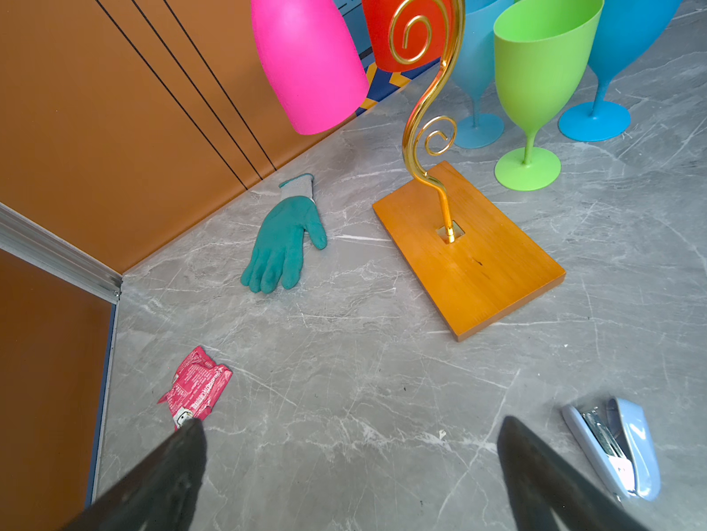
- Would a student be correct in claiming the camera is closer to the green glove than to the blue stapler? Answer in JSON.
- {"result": "no"}
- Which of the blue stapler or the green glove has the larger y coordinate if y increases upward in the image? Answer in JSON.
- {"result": "the green glove"}
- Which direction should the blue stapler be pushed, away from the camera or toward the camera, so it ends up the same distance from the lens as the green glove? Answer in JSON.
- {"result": "away from the camera"}
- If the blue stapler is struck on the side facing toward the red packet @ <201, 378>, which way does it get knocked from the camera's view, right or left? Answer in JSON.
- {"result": "right"}
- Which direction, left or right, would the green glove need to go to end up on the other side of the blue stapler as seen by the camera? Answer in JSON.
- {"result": "right"}
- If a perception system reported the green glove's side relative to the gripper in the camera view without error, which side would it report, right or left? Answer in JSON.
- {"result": "left"}
